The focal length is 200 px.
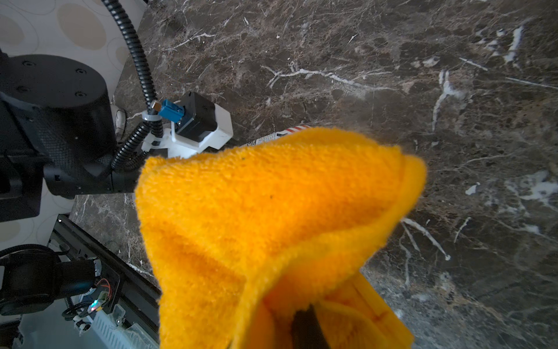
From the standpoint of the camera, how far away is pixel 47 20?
516mm

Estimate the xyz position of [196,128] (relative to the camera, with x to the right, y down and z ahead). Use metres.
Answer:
(-0.074, -0.038, 0.177)

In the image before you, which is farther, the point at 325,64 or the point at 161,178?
the point at 325,64

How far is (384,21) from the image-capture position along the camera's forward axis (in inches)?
10.78

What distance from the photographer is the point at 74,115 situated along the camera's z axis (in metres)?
0.144

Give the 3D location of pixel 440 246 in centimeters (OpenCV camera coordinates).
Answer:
(16.3, 6.9, 19.6)

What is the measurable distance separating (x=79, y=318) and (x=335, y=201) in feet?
1.903

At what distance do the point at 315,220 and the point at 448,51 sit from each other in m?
0.293

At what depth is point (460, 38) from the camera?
229 mm

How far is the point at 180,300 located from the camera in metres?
0.084

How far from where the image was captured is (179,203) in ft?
0.245

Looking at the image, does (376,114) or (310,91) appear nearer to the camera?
(376,114)

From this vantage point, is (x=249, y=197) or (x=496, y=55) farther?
(x=496, y=55)

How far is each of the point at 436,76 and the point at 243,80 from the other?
0.964ft

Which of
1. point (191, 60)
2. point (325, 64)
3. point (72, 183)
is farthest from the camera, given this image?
point (191, 60)

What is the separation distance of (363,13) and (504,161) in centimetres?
25.2

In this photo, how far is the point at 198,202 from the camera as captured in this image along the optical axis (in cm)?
7.1

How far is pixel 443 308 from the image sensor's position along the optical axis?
18.5cm

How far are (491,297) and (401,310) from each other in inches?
2.91

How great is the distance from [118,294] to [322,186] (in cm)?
51.1

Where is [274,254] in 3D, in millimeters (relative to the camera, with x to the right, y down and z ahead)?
(-1, 25, 65)

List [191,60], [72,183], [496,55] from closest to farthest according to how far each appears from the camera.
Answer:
1. [72,183]
2. [496,55]
3. [191,60]

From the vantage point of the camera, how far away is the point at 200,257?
81 mm
